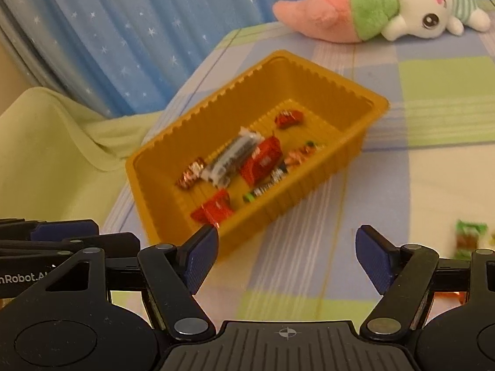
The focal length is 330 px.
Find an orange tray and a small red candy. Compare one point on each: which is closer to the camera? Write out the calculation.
Orange tray: pixel (340, 109), depth ≈ 37.7 cm
Small red candy: pixel (286, 119), depth ≈ 42.5 cm
Comparison: 37.7 < 42.5
Closer: orange tray
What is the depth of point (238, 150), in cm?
40.2
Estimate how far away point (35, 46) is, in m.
0.972
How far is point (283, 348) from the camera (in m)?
0.052
